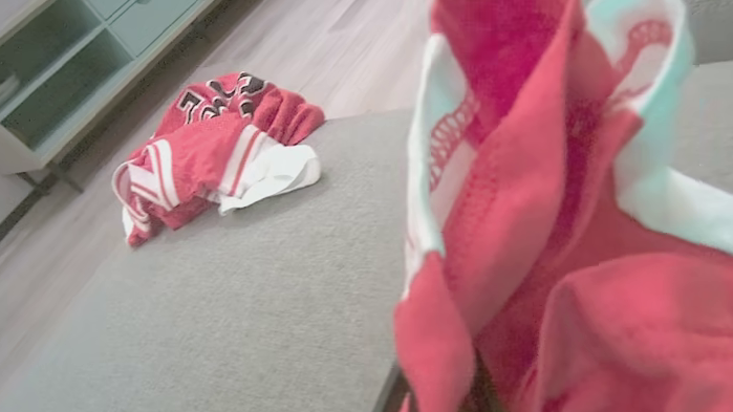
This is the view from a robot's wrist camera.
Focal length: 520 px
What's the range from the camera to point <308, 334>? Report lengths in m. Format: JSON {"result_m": 0.281}
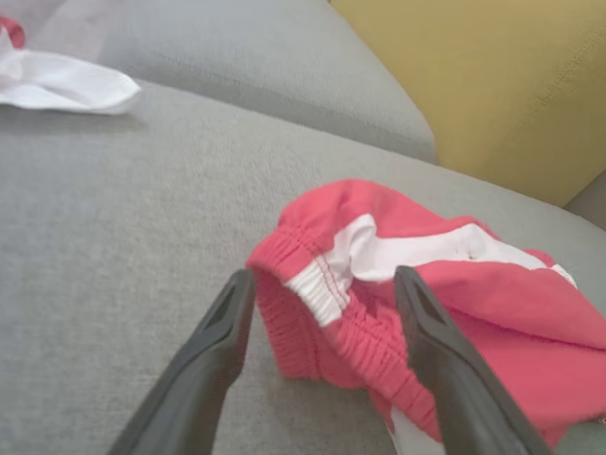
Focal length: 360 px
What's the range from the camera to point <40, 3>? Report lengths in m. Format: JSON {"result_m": 1.175}
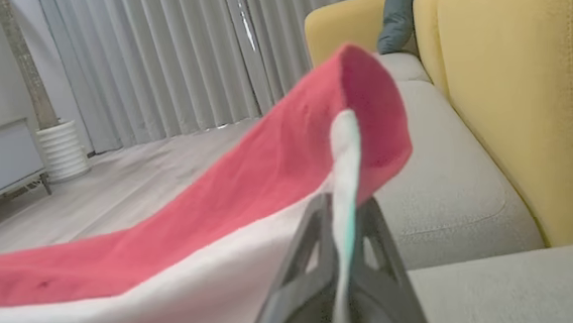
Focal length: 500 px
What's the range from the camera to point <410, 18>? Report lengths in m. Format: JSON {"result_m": 2.306}
